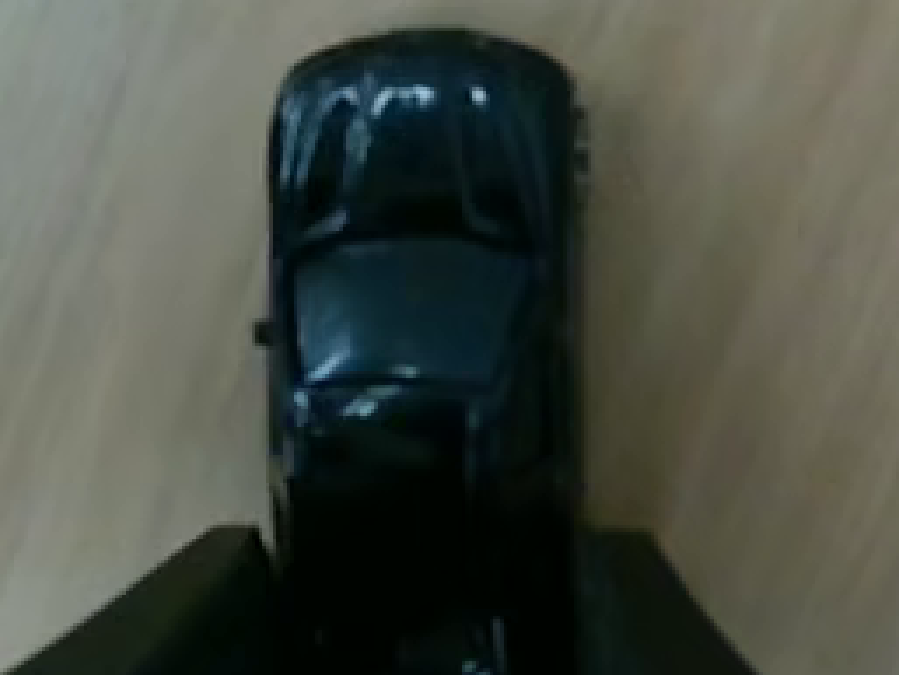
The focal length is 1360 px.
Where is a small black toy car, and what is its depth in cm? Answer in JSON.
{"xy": [418, 379], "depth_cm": 10.9}
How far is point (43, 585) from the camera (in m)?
0.146
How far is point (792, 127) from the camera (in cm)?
12.9
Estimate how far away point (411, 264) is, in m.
0.111
